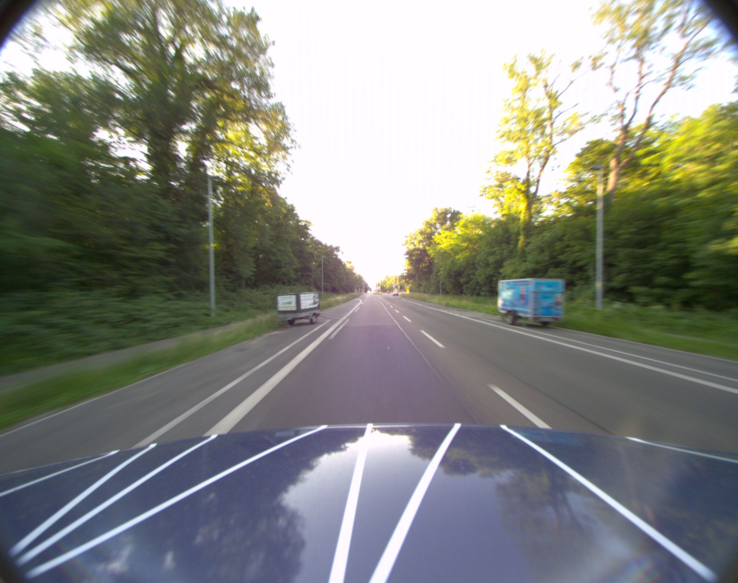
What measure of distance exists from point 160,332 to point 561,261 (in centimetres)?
2598

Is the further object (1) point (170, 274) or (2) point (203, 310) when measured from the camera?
(1) point (170, 274)

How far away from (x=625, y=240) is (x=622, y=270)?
183cm

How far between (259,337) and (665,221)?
2174 centimetres

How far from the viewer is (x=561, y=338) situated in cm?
917

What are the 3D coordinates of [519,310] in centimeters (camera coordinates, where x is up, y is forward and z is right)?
(-71, 1141, 656)

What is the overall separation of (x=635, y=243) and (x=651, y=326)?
21.5 ft

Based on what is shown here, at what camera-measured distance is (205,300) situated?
16323 mm

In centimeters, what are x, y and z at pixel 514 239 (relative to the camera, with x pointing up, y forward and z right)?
(582, 2747, 1522)

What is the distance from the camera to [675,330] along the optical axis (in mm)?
10403

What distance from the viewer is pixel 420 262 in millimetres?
61349

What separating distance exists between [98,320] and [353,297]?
4875 cm

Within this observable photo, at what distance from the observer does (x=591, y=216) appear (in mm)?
18894

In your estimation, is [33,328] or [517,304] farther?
[517,304]

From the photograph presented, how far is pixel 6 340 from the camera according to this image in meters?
5.97

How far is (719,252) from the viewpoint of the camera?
31.5 feet

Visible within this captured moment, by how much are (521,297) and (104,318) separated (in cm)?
1581

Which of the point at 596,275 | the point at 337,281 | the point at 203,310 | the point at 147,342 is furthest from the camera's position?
the point at 337,281

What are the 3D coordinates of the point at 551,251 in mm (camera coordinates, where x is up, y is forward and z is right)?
(3469, 21077, 14727)

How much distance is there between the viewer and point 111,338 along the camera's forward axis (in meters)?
8.13

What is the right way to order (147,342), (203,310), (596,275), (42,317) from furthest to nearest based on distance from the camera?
(596,275), (203,310), (147,342), (42,317)

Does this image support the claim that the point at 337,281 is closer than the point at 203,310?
No

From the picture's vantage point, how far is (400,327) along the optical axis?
38.2ft
